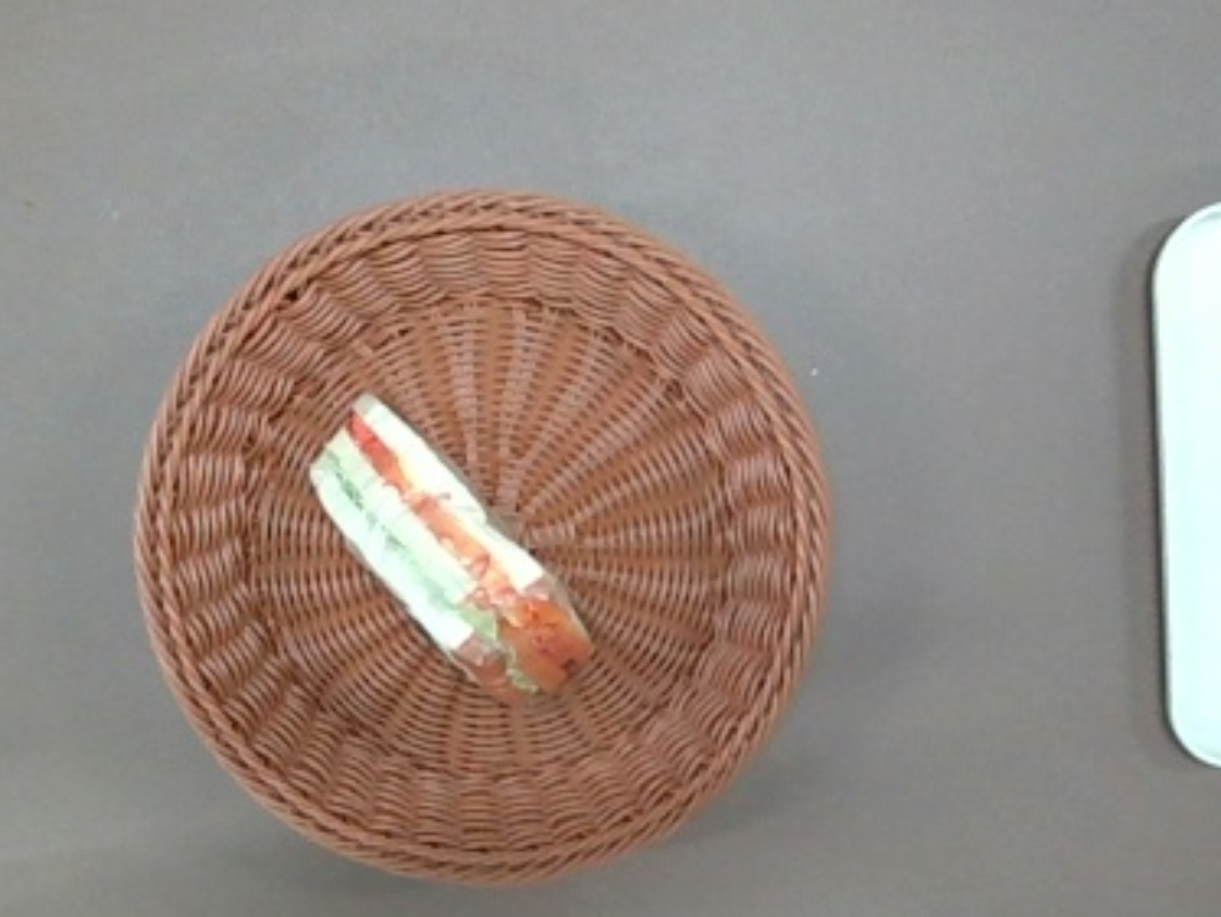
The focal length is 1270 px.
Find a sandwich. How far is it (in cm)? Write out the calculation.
Position in the image: (452, 546)
Opposite edges: (400, 597), (488, 514)
Size in the image = sqrt((488 - 400)^2 + (597 - 514)^2) = 121 px
Physical size: about 4.6 cm
Depth = focal length * physical size / size in the image = 1270 * 4.6 / 121 = 48.3 cm
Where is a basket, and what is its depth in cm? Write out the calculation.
Position in the image: (233, 644)
Opposite edges: (238, 294), (726, 781)
Size in the image = sqrt((726 - 238)^2 + (781 - 294)^2) = 689 px
Physical size: about 28.8 cm
Depth = focal length * physical size / size in the image = 1270 * 28.8 / 689 = 53.1 cm
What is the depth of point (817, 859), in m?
0.62
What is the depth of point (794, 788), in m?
0.61
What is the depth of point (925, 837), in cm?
62.2
